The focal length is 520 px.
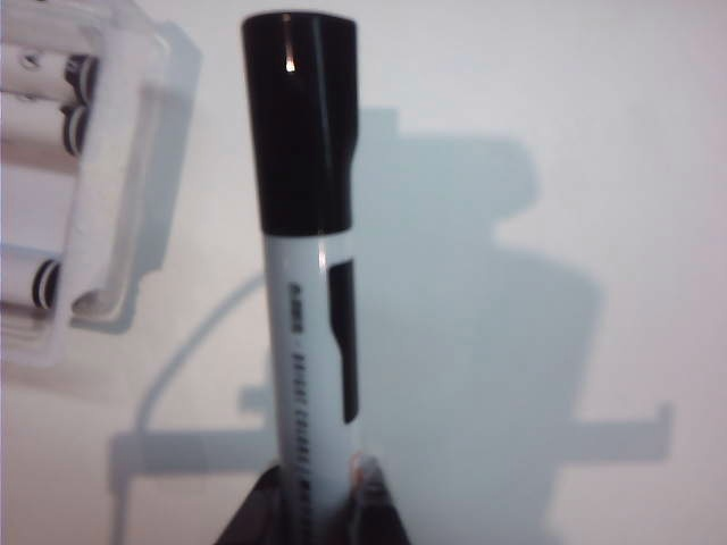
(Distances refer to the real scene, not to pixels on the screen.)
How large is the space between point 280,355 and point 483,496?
0.134 meters

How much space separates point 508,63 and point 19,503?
219mm

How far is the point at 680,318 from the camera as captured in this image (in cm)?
18.1

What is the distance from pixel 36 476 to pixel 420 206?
0.155 metres

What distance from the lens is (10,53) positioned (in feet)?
0.485

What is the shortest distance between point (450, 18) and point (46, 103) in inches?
5.05

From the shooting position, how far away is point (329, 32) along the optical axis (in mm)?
64

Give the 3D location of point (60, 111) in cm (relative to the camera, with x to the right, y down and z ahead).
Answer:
(-8.9, -4.6, 15.0)

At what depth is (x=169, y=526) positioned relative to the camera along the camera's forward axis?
0.567 ft

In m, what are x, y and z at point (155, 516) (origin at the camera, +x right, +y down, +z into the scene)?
(-0.071, 0.081, 0.172)

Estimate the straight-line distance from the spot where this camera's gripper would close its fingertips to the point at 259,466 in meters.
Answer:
0.088

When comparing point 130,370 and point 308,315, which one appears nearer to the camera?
point 308,315

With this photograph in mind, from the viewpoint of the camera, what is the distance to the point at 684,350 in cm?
18.2

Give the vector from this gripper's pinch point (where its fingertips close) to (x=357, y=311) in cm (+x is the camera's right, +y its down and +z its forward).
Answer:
(0.5, -2.3, 8.2)

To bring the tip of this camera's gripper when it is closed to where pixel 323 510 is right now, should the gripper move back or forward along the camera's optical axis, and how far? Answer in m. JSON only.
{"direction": "back", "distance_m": 0.018}

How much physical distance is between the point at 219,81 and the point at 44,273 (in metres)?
0.080

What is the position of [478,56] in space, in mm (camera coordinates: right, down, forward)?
(37, -72, 175)

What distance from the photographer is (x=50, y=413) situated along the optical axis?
169 mm

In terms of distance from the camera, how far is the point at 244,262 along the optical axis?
0.172 m

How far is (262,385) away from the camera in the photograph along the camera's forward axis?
0.173 metres

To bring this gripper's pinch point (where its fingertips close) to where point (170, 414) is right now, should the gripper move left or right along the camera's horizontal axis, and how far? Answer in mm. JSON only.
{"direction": "left", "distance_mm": 57}

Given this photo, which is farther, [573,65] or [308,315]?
[573,65]

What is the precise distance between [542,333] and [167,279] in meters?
0.128

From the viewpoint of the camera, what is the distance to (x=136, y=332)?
170mm
